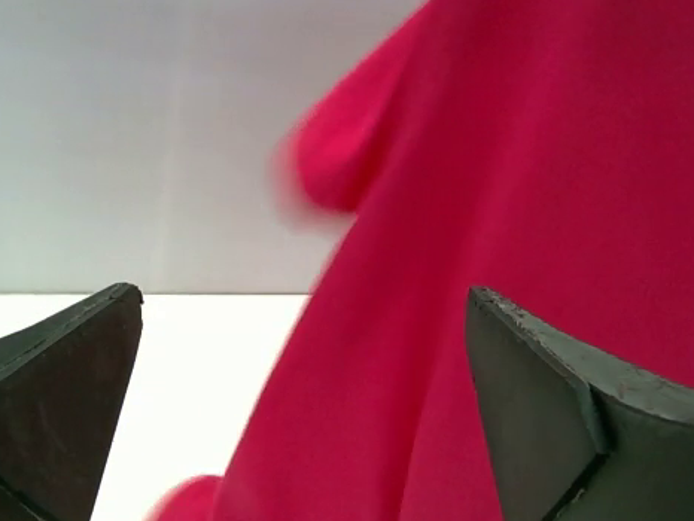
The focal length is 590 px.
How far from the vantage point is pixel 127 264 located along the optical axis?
0.667m

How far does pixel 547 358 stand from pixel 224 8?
487 mm

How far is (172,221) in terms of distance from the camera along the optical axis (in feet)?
2.105

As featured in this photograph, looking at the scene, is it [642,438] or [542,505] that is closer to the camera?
[642,438]

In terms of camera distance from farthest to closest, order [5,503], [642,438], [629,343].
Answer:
[629,343]
[5,503]
[642,438]

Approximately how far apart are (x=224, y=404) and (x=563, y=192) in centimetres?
47.9

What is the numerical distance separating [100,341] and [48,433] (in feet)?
0.085

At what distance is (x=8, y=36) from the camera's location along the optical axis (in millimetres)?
463

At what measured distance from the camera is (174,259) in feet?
2.237

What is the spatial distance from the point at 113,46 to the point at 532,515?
0.512 m

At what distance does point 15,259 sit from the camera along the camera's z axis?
620mm

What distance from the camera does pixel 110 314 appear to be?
0.422 ft

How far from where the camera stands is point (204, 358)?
0.668 meters

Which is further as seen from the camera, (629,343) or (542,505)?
(629,343)

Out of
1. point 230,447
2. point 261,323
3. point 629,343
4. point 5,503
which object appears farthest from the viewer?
point 261,323

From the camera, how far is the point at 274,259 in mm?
725

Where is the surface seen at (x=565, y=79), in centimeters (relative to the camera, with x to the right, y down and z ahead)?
(9.3, -7.7, 24.9)

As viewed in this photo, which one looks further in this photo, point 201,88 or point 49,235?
point 49,235

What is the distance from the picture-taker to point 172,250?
26.43 inches

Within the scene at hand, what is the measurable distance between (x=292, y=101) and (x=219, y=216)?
160mm

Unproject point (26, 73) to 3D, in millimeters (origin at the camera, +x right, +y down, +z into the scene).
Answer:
(-281, -163, 489)

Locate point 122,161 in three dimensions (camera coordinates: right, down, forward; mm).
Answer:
(-226, -100, 574)

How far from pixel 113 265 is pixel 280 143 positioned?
0.244 m
